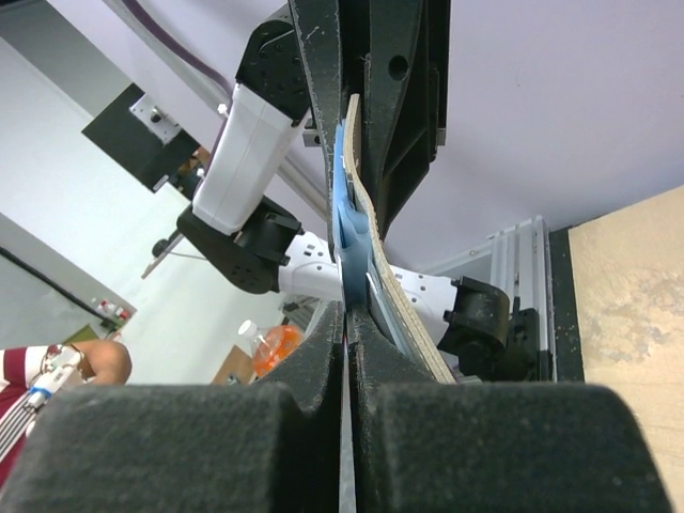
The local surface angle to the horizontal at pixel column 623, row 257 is 0 degrees.
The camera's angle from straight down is 68 degrees.
